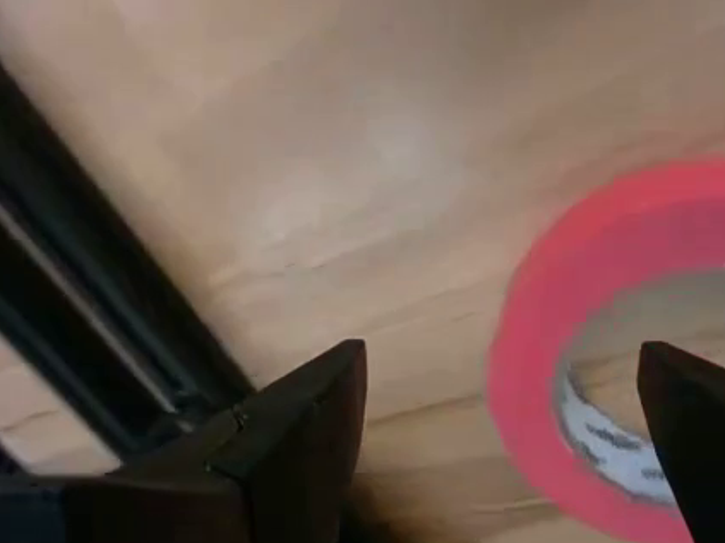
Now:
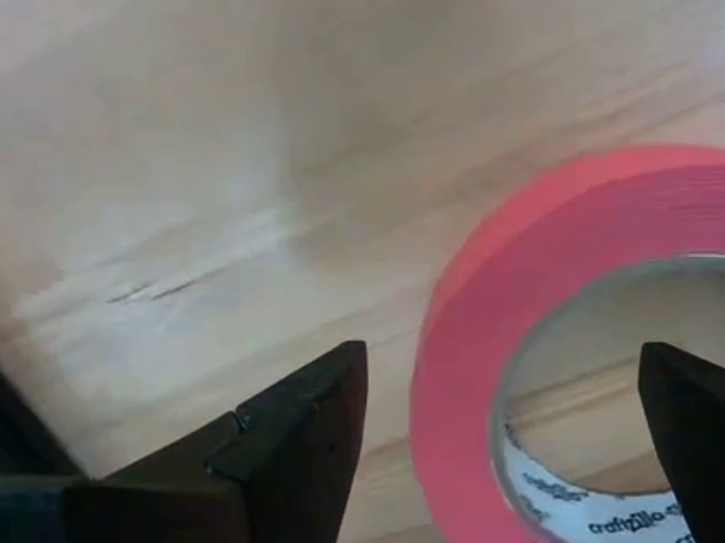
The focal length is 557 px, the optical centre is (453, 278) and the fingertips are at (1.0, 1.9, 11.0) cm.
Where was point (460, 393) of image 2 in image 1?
[525, 365]
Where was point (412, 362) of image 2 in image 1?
[492, 332]
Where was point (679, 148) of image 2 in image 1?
out of view
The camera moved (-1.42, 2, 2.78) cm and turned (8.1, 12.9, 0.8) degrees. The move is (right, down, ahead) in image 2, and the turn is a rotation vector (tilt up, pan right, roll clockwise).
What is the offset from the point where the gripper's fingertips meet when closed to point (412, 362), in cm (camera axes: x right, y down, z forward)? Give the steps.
Same point in image 1: (492, 332)
Lens distortion: small
Without the rotation = (492, 332) rotated by (-8.1, -12.9, -0.8) degrees = (366, 415)
Shift in y = 415 − 362 = 53 px
Pixels from centre = 415 − 278 = 137 px
Depth = (focal length × move down − pixels from centre × move ahead) / shift = (557 × 2 − 137 × 2.78) / 53 = (1114 − 380.86) / 53 = 733.14 / 53 = 13.8 cm
Right of the camera = (x − centre x) × depth / focal length = (412 − 453) × 13.8 / 557 = -1.0 cm
Down from the camera = (y − centre y) × depth / focal length = (362 − 278) × 13.8 / 557 = 2.1 cm
Offset = (right, down, depth) − fingertips = (-1.0, 2.1, 13.8) − (1.0, 1.9, 11.0) = (-2.0, 0.2, 2.8) cm
Would the fingertips close on that exact spot? no
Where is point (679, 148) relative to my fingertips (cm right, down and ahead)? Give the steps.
Same point in image 1: out of view, so can't triangulate
Depth by eye ≈ 11.0 cm
Right of the camera = (x − centre x) × depth / focal length = (679 − 453) × 11.0 / 557 = 4.5 cm
Down from the camera = (y − centre y) × depth / focal length = (148 − 278) × 11.0 / 557 = -2.6 cm
Offset = (right, down, depth) − fingertips = (4.5, -2.6, 11.0) − (1.0, 1.9, 11.0) = (3.5, -4.5, 0.0) cm
Would the fingertips close on that exact spot? no
